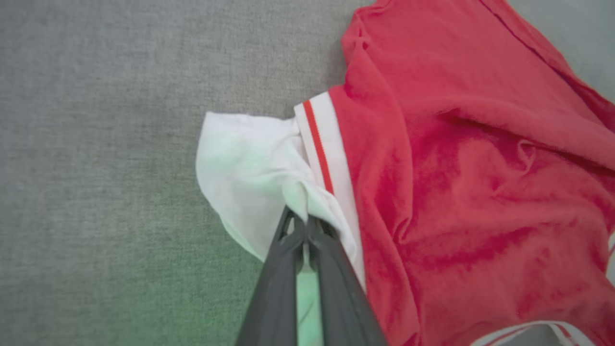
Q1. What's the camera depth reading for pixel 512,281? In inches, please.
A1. 5.1

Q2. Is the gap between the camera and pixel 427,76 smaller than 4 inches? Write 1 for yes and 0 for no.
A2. 0

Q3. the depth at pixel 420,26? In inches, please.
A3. 6.4

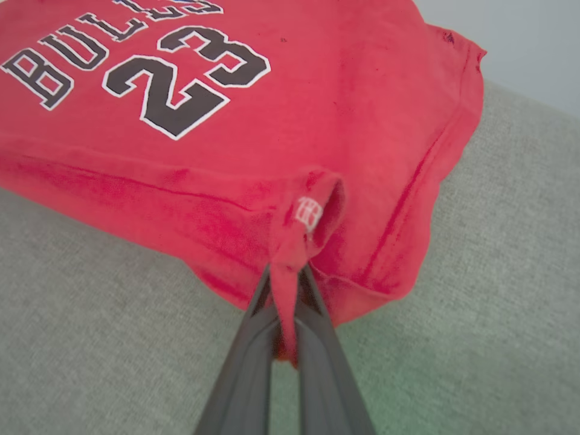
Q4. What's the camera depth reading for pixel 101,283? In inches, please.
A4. 5.4

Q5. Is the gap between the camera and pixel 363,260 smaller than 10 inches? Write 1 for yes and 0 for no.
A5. 1

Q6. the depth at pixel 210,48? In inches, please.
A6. 7.5

